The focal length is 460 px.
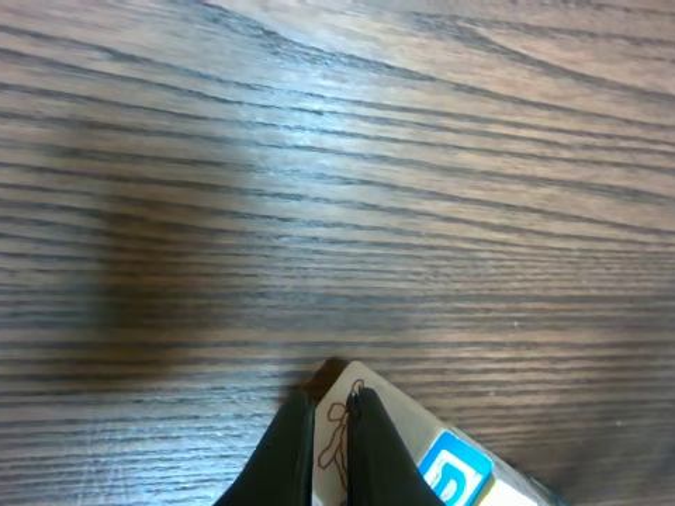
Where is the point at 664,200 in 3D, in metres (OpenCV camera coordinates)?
(0.105, -0.017, 0.148)

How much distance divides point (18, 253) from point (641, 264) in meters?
0.176

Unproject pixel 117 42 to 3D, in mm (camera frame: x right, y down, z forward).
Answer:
(-49, -47, 99)

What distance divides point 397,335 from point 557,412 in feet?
0.209

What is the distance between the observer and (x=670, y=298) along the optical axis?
0.506 ft

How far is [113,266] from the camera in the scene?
0.105 meters

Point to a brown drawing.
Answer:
[338,439]

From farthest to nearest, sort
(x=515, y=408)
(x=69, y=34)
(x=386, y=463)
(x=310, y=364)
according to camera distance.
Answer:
(x=515, y=408)
(x=310, y=364)
(x=69, y=34)
(x=386, y=463)

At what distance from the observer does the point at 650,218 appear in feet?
0.484

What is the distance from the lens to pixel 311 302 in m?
0.119

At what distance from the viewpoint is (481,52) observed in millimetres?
124

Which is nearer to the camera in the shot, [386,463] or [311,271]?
[386,463]

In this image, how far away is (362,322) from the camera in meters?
0.124

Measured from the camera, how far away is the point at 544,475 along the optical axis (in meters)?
0.149

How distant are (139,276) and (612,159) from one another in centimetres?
13.9

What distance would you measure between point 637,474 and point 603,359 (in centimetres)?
4.8

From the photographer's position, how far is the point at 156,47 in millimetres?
102

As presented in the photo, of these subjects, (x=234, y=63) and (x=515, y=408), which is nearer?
(x=234, y=63)
